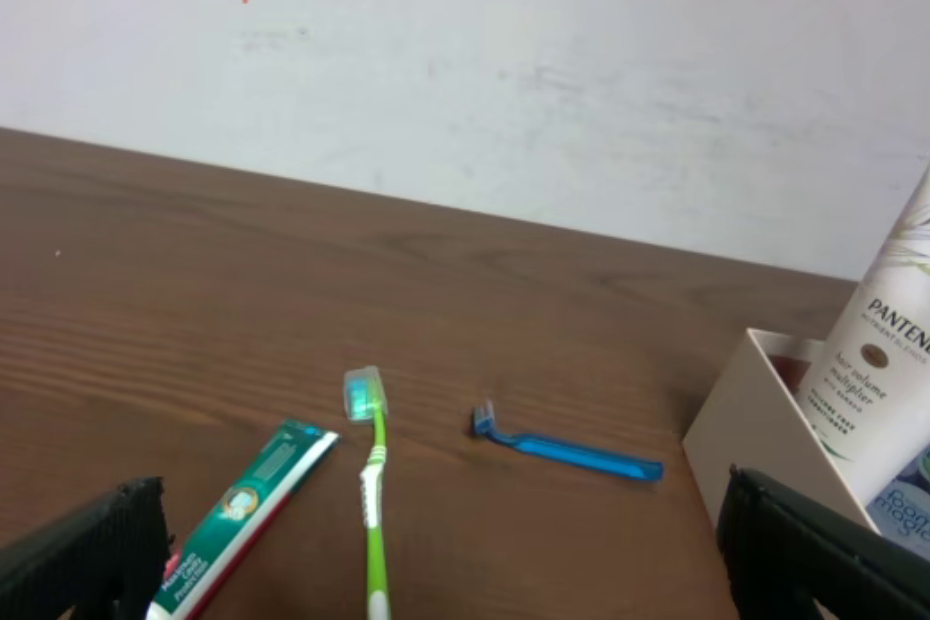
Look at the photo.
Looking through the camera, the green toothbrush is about 33.2 cm away.
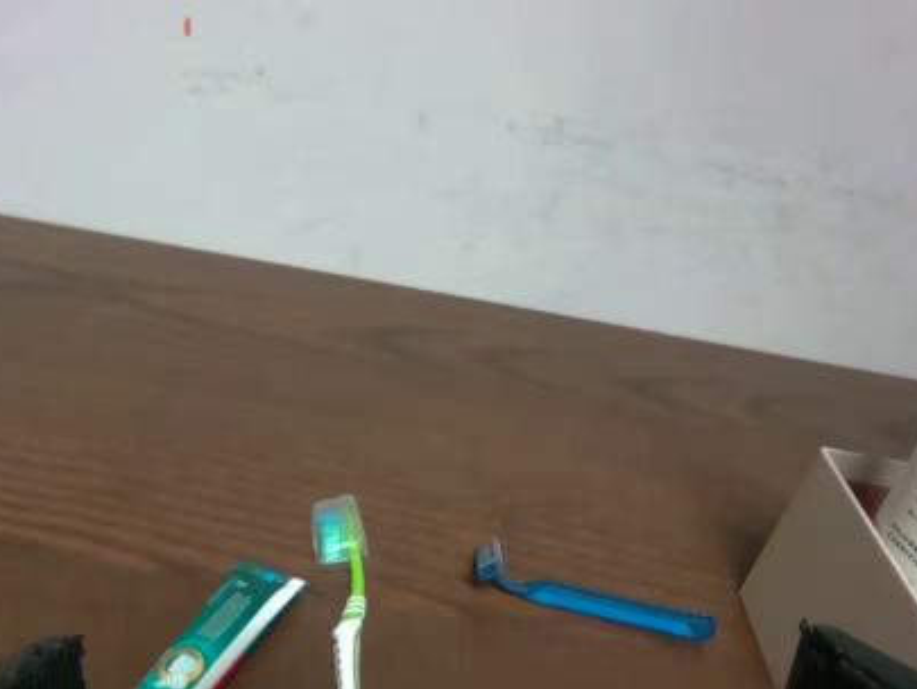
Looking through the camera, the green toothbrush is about 33.4 cm away.
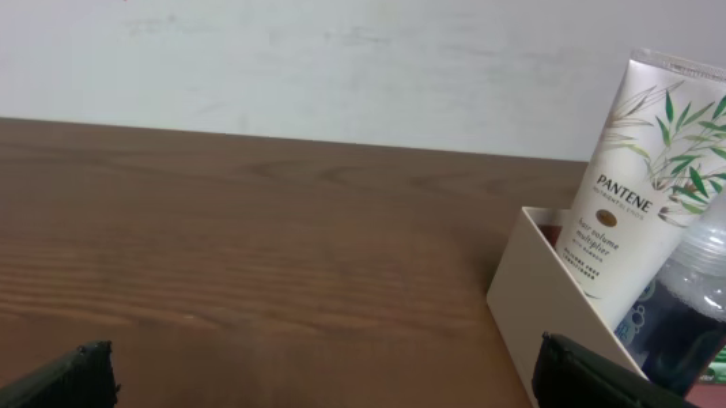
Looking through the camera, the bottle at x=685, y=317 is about 24.2 cm away.
